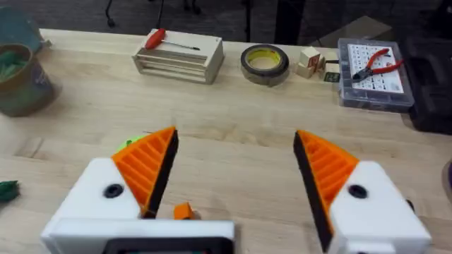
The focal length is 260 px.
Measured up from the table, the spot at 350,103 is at 0.017 metres.
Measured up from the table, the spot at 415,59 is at 0.051 metres.
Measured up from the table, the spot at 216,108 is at 0.000 metres.
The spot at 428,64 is 0.056 metres above the table.
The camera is 0.418 metres above the table.
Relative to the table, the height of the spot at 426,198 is 0.000 metres.
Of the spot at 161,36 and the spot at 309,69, the spot at 161,36 is higher.
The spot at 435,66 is 0.060 metres above the table.
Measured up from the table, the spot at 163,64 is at 0.027 metres.
